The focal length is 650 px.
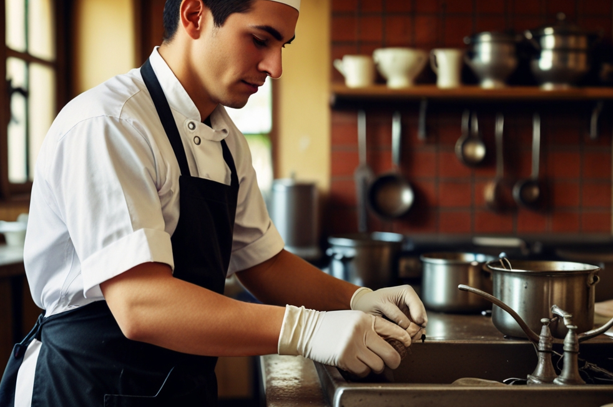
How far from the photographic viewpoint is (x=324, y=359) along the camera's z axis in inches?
43.0

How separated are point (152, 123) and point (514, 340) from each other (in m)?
0.86

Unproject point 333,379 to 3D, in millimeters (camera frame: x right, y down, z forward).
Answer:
(45, 293, 1097)

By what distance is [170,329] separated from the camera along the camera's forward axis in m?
1.02

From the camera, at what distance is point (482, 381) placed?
1179mm

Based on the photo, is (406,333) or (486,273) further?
(486,273)

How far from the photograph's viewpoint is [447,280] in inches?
70.4

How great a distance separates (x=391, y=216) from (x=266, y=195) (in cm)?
69

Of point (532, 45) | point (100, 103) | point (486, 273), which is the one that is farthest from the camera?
point (532, 45)

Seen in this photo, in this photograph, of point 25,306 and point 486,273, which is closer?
point 486,273

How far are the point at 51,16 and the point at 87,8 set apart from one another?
0.64ft

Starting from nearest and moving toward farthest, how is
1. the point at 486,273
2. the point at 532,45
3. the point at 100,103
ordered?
1. the point at 100,103
2. the point at 486,273
3. the point at 532,45

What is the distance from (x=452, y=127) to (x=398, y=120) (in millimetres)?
296

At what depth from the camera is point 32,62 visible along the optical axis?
133 inches

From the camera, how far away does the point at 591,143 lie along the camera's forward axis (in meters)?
3.44

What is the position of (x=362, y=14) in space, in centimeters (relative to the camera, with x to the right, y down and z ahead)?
(30, -100, 344)

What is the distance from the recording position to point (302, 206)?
3.32 m

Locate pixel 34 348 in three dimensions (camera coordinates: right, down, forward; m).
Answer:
(-0.51, 0.27, 1.24)

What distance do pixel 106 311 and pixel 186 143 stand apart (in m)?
0.34

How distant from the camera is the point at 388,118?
3487 mm

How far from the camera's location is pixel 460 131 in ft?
11.4

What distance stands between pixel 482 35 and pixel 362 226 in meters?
1.15
